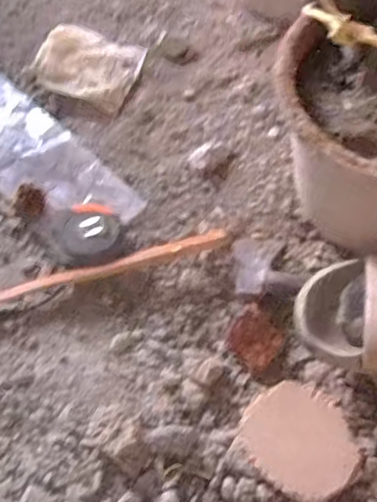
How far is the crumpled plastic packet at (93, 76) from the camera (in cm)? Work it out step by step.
Edges: (40, 46), (133, 85)
Physical span ≈ 13.3 cm
Span in the image = sqrt((133 - 40)^2 + (85 - 46)^2) = 101 px
Focal length ≈ 570 px
Distance = focal length * physical span / span in the image = 570 * 13.3 / 101 = 75.1 cm
